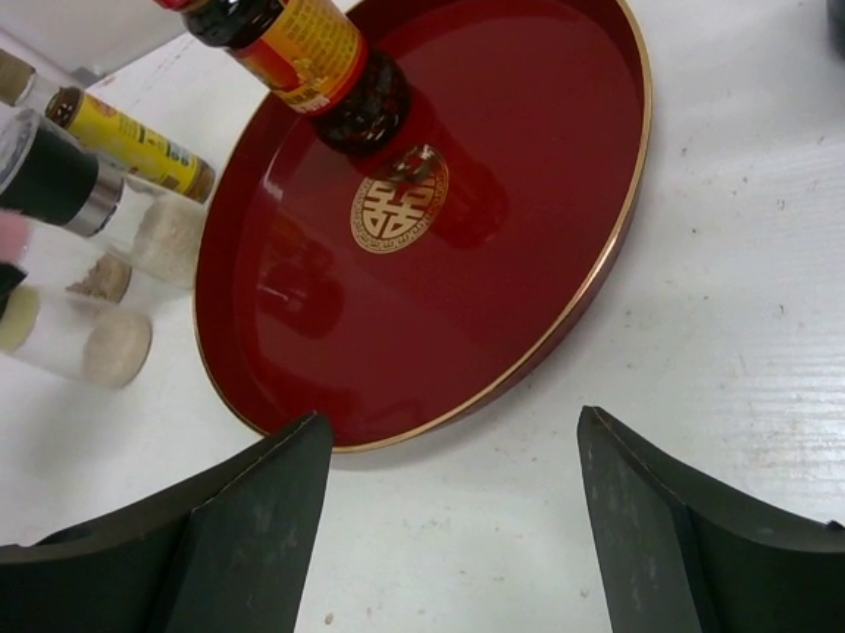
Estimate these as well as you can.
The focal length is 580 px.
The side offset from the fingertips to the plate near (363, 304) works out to 5.4 cm to the left.
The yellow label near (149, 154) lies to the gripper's left.
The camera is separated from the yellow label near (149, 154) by 41.3 cm.
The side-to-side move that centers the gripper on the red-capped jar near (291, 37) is 8.3 cm to the left.
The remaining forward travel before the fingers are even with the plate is 14.3 cm.
